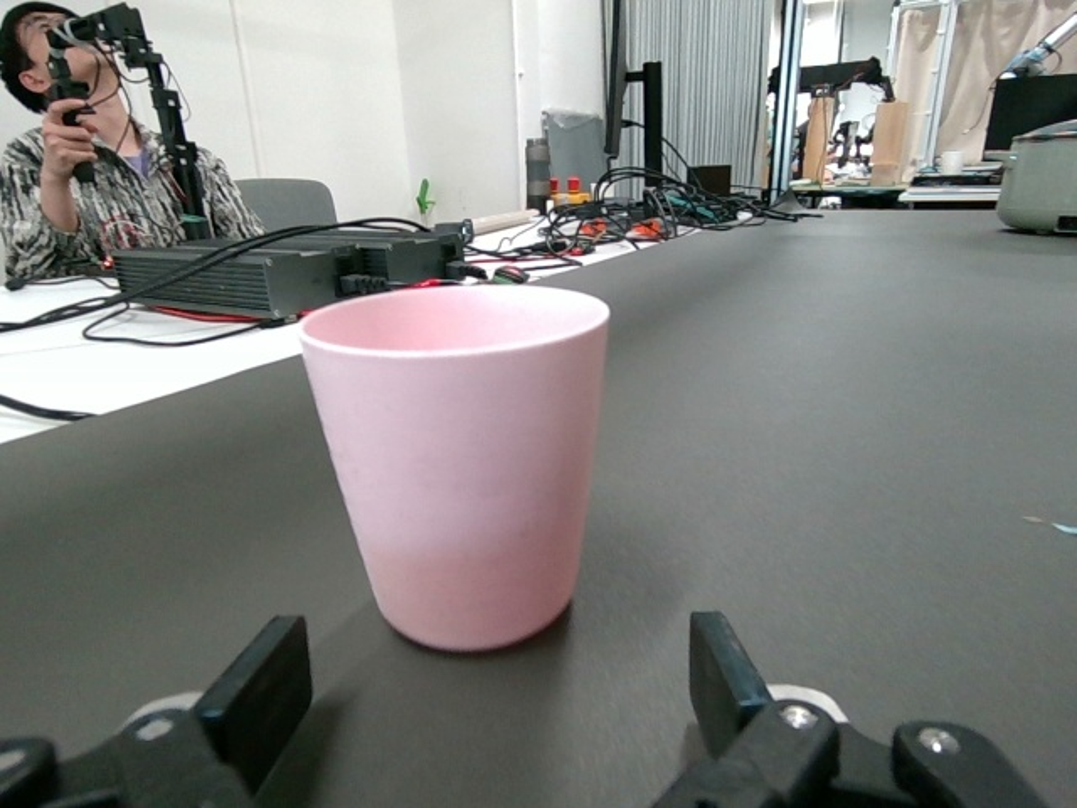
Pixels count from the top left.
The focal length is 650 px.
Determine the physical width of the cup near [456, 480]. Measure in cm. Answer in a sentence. The width of the cup near [456, 480] is 6.0 cm.
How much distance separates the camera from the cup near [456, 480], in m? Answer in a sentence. The range from the camera to the cup near [456, 480] is 0.137 m.
